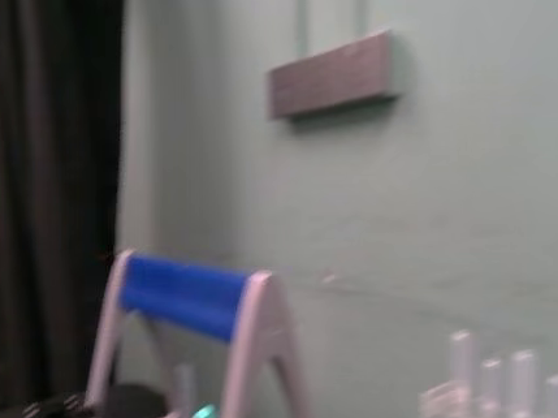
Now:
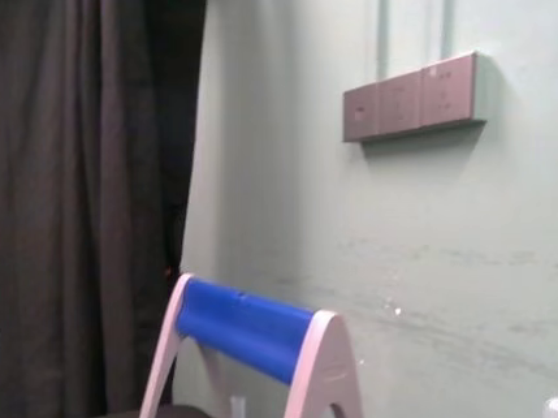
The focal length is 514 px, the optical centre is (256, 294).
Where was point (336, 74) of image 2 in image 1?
[260, 54]
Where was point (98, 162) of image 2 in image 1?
[25, 145]
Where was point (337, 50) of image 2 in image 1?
[260, 28]
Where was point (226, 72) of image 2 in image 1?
[152, 52]
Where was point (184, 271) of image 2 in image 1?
[123, 250]
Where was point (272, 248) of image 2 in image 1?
[208, 225]
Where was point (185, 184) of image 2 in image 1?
[117, 166]
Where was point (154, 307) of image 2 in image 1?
[94, 290]
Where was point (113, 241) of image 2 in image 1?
[48, 225]
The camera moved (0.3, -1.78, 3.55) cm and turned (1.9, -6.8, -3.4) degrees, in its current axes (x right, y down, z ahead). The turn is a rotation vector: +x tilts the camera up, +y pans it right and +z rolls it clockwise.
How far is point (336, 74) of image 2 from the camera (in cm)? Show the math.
Same point in image 1: (260, 54)
Lens distortion: small
With the camera's turn undone = (260, 54) rotated by (-1.9, 6.8, 3.4) degrees = (335, 75)
Disparity in x = 335 - 336 = -1 px, too small to triangulate
Depth by eye: about 95.2 cm
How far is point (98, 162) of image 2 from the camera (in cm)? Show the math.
Same point in image 1: (25, 145)
Lens distortion: small
With the camera's turn undone = (25, 145) rotated by (-1.9, 6.8, 3.4) degrees = (105, 158)
Disparity in x = 105 - 98 = 7 px, too small to triangulate
Depth by eye: about 103.8 cm
